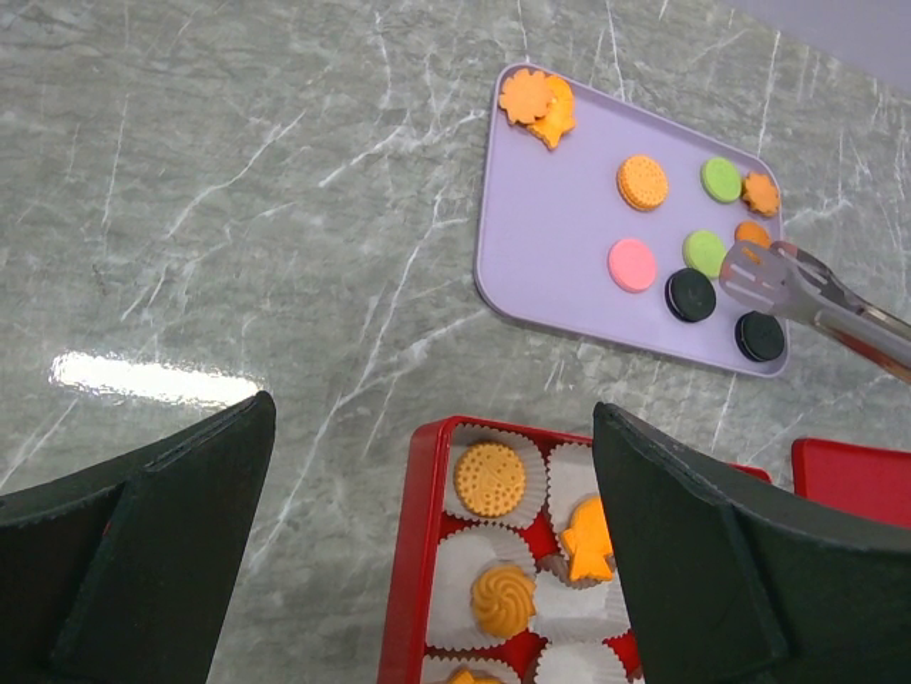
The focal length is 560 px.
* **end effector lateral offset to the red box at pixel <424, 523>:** 0.010 m left
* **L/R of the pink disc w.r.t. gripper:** Right
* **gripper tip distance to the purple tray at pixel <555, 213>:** 0.333 m
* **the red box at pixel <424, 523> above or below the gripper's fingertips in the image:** Below
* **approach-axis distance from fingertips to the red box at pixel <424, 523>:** 0.039 m
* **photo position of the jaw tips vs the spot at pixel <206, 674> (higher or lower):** Higher
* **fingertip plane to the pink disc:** 0.265 m
